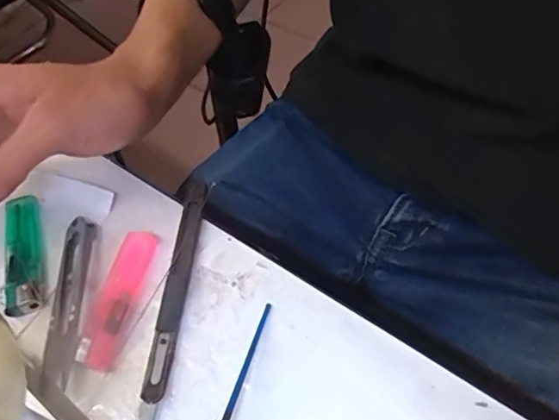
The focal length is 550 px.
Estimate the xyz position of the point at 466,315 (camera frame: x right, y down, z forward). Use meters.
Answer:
(0.142, 0.080, 0.406)

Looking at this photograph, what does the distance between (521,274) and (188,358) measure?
24.2 cm

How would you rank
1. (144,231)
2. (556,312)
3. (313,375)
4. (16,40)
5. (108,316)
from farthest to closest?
(16,40) → (556,312) → (144,231) → (108,316) → (313,375)

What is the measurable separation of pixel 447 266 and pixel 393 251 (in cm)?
4.2

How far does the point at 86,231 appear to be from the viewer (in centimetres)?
32.3

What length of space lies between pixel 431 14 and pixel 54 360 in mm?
275

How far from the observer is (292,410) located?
249 mm

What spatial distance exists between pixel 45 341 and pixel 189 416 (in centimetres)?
9.1

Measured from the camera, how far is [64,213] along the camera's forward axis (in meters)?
0.341

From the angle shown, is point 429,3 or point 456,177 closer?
point 429,3

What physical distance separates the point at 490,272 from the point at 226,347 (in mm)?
214

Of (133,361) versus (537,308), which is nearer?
(133,361)

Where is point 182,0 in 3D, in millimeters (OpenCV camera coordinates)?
(-59, -127, 341)

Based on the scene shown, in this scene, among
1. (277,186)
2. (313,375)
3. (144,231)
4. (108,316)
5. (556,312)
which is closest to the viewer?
(313,375)

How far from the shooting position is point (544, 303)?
38.3 cm

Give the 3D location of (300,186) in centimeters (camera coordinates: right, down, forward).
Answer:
(1.7, -1.9, 45.0)

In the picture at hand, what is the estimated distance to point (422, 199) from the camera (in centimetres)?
40.3

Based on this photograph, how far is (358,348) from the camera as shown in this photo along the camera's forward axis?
10.32 inches

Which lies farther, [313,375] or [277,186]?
[277,186]

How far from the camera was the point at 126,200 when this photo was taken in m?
0.342

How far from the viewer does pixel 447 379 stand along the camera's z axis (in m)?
0.245

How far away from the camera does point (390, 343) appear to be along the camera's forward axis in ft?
0.857
